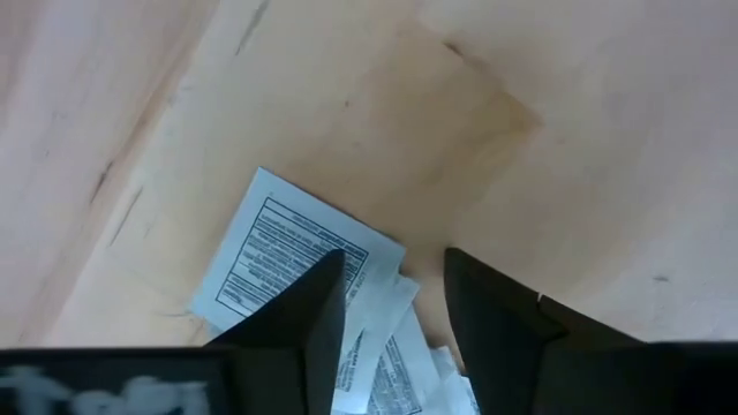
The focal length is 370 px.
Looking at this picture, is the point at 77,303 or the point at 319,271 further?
the point at 77,303

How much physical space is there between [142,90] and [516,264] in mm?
121

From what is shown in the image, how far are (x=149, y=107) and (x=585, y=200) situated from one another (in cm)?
12.7

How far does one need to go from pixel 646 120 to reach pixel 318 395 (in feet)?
0.329

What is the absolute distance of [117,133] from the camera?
11.6cm

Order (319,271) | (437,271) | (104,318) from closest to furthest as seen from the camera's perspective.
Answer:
(319,271), (437,271), (104,318)

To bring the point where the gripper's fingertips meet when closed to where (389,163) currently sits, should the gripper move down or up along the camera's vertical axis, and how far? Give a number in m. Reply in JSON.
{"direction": "up", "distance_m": 0.031}

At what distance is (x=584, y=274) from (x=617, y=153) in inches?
1.34

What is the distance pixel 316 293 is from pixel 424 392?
59 millimetres

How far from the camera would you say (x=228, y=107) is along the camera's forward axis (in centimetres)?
10.8

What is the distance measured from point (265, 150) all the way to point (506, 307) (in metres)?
0.077

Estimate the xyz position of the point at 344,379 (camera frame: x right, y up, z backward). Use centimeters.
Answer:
(-0.7, -5.3, -11.4)

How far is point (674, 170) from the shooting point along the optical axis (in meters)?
0.095

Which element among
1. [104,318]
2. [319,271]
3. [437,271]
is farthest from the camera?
[104,318]

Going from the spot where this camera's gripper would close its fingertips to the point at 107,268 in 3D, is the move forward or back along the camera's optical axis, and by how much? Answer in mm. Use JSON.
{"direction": "forward", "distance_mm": 19}

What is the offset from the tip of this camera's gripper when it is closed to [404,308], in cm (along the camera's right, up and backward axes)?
(0.0, -1.1, -0.1)

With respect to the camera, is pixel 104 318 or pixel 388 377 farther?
pixel 104 318

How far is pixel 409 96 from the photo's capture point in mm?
100

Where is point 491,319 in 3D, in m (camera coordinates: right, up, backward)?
(0.025, -0.023, -0.076)

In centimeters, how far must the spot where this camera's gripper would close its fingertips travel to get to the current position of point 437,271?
1.0

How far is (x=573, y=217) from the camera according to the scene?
10.1 centimetres

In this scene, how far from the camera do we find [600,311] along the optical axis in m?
0.106

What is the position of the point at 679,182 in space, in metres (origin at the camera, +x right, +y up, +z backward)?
(0.080, 0.006, -0.095)

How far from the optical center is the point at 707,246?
0.322 ft

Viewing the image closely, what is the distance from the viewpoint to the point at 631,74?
9.1 centimetres

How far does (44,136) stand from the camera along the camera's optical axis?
4.73 inches

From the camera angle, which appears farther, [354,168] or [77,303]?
[77,303]
